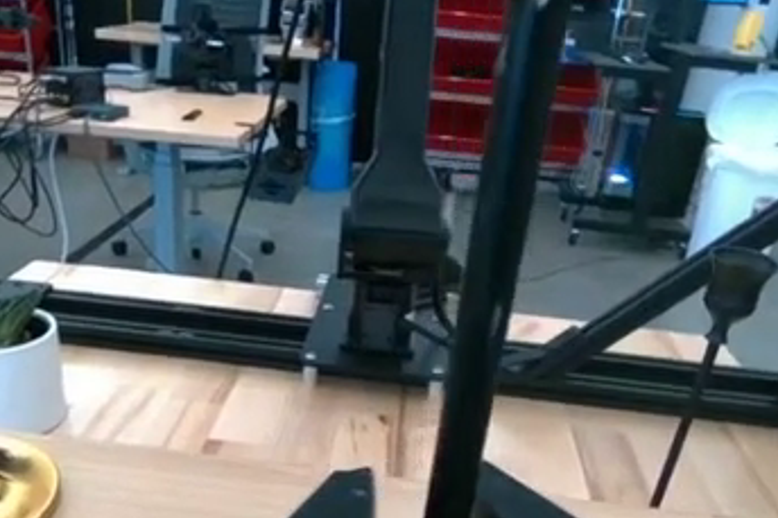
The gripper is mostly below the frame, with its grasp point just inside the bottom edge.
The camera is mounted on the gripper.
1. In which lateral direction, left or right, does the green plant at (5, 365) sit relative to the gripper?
The answer is left.
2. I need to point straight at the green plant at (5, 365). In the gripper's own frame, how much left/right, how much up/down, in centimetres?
The gripper should go 24.3cm left and 10.7cm down.
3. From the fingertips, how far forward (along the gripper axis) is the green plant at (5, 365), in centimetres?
That'd be 36.0cm.
